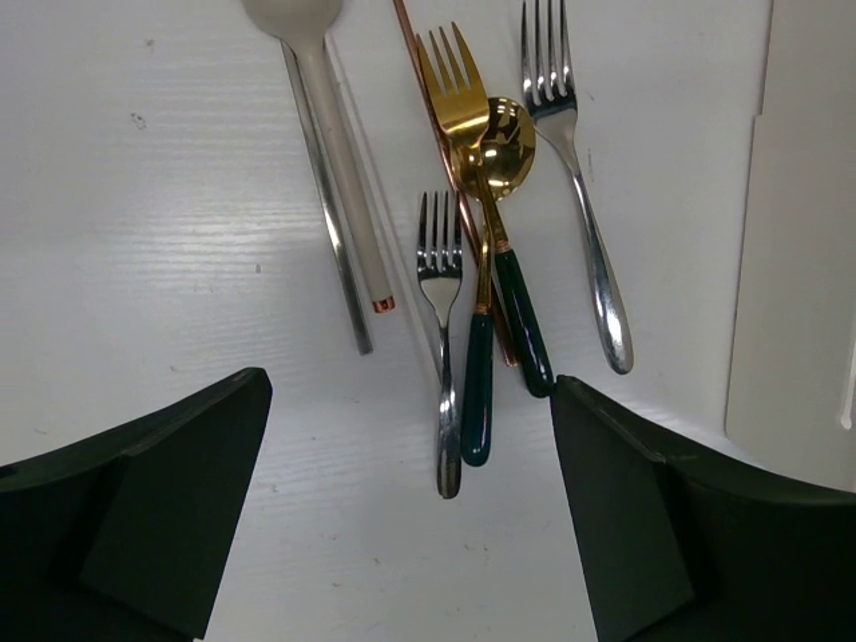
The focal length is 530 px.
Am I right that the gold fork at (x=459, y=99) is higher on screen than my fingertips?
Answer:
Yes.
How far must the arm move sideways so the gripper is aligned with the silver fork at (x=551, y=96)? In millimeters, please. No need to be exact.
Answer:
Around 65 mm to the right.
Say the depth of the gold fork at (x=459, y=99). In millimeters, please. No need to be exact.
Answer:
The depth is 236 mm.
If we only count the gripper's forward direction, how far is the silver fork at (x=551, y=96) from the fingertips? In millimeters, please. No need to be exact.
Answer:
The silver fork at (x=551, y=96) is 165 mm ahead.
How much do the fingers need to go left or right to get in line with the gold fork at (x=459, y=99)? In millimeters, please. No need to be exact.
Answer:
About 19 mm to the right.
